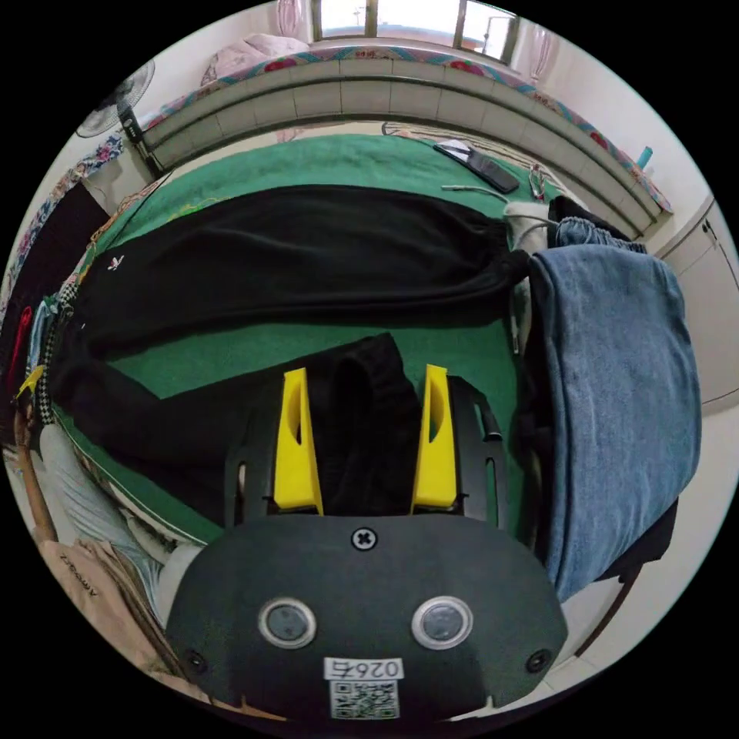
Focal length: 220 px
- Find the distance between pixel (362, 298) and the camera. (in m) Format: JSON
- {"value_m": 0.211}
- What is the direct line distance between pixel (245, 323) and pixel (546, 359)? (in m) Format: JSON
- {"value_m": 0.311}
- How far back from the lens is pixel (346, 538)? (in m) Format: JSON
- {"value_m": 0.044}
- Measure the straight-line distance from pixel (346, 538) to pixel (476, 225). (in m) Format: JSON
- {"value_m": 0.361}
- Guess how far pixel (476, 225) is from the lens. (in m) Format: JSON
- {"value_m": 0.246}
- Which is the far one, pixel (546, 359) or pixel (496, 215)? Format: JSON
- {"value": "pixel (496, 215)"}
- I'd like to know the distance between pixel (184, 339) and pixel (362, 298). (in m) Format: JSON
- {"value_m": 0.223}
